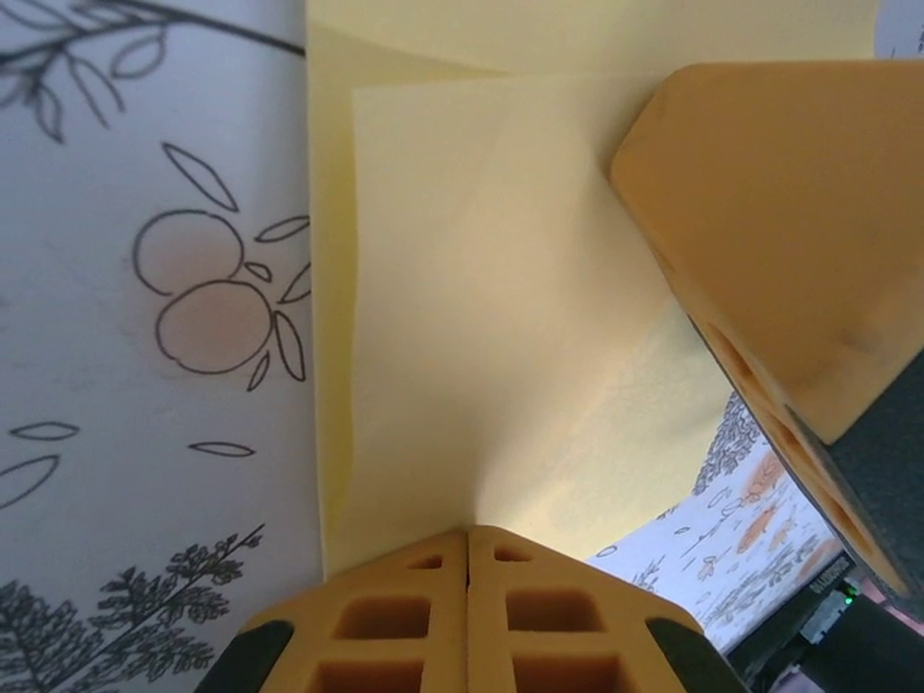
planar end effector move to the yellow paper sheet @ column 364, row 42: left: 10 mm, up: 74 mm
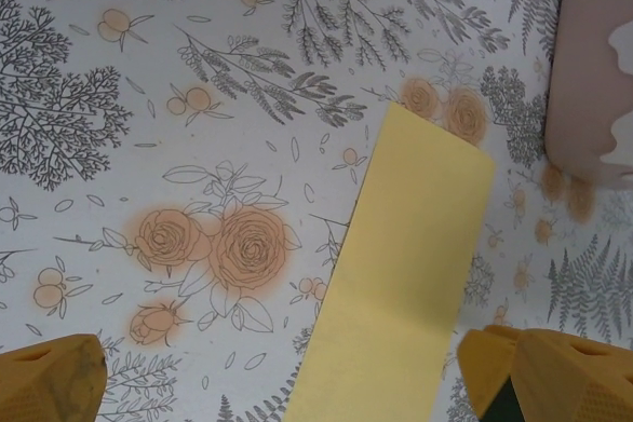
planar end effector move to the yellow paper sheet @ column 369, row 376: right: 39 mm, down: 131 mm
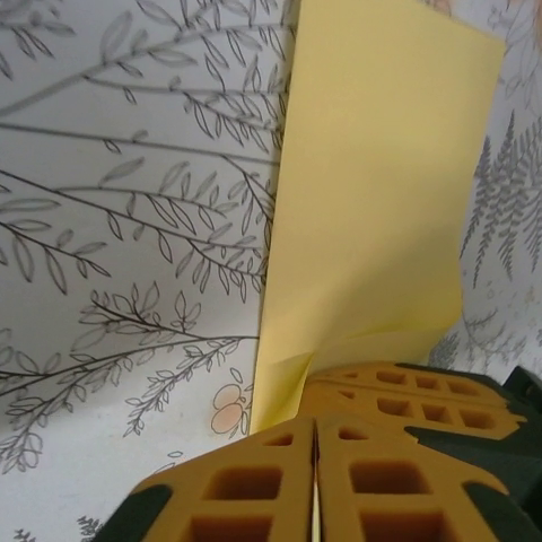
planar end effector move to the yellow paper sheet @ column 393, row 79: right: 21 mm, up: 67 mm
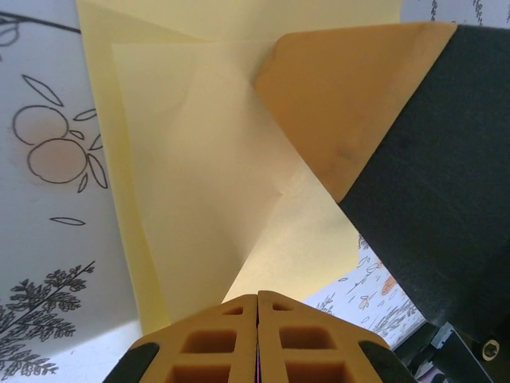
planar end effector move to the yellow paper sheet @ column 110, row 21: left: 28 mm, up: 75 mm
